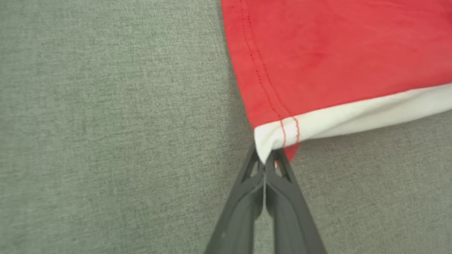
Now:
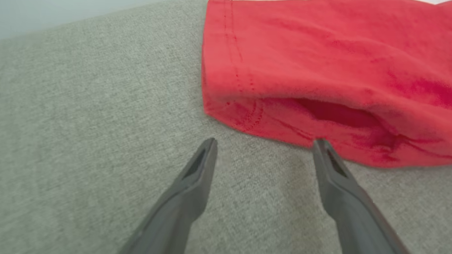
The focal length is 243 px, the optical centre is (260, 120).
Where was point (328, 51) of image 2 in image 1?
out of view
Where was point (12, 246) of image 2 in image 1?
out of view
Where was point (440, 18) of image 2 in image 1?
out of view
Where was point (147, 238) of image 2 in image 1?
on the gripper
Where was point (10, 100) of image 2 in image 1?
out of view
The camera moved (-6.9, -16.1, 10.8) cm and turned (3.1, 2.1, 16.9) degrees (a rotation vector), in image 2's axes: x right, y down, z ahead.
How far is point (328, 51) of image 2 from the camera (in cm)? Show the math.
Match in image 1: out of view, so can't triangulate
Depth: about 14.9 cm
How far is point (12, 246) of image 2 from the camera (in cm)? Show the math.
Match in image 1: out of view, so can't triangulate
Depth: about 8.5 cm
